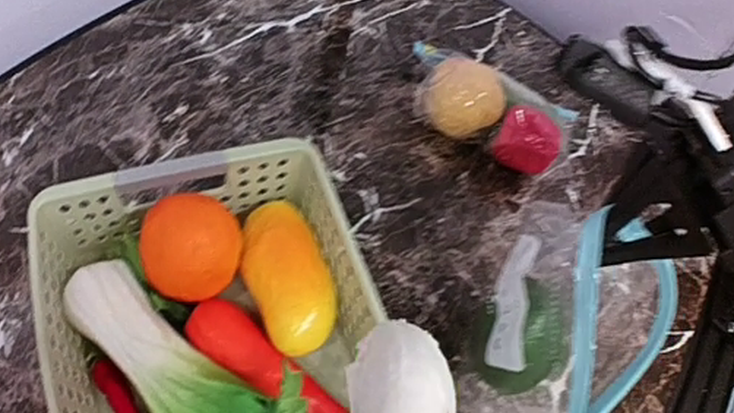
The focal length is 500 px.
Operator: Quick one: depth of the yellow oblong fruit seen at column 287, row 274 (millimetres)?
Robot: ~326 mm
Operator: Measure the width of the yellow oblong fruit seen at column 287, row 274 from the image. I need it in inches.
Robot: ~2.2 in
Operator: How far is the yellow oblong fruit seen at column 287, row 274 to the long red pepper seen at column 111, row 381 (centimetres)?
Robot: ~14.1 cm
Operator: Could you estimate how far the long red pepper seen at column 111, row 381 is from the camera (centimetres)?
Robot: ~27.3 cm
